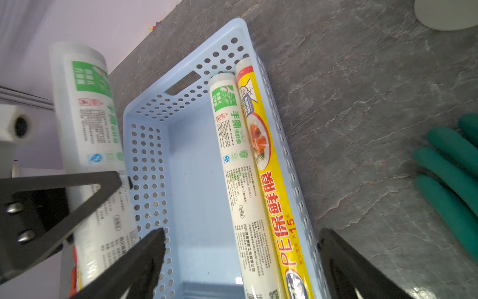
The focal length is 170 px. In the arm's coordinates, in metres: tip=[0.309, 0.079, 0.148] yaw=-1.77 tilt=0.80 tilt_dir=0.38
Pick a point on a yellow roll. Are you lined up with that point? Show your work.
Yellow roll: at (271, 193)
Where the gripper would land if lowered vertically: (285, 213)
Gap right in the image ≈ -0.014 m
Gap up in the image ≈ 0.018 m
Image right, in the arm's axes = (cos(yaw), sin(yaw)) = (cos(-1.77), sin(-1.77)) = (-0.198, -0.980)
Image up, in the arm's axes = (-sin(yaw), cos(yaw)) = (0.980, -0.198)
Move = gap right · image right + gap up · image up = -0.014 · (-0.198, -0.980) + 0.018 · (0.980, -0.198) = (0.020, 0.010) m
Target = tip + move = (0.309, 0.079) + (0.020, 0.010) = (0.329, 0.089) m
Length of the move = √(0.020² + 0.010²) = 0.022 m
Lined up (within 0.02 m)? 0.022 ≥ 0.02, so no
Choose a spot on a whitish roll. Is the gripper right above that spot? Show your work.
Whitish roll: at (237, 168)
Where the gripper would land if lowered vertically: (285, 213)
Gap right in the image ≈ -0.054 m
Gap up in the image ≈ 0.044 m
Image right, in the arm's axes = (cos(yaw), sin(yaw)) = (cos(-1.77), sin(-1.77)) = (-0.198, -0.980)
Image up, in the arm's axes = (-sin(yaw), cos(yaw)) = (0.980, -0.198)
Move = gap right · image right + gap up · image up = -0.054 · (-0.198, -0.980) + 0.044 · (0.980, -0.198) = (0.054, 0.044) m
Target = tip + move = (0.309, 0.079) + (0.054, 0.044) = (0.363, 0.123) m
Length of the move = √(0.054² + 0.044²) = 0.070 m
Lined up (within 0.02 m)? 0.070 ≥ 0.02, so no
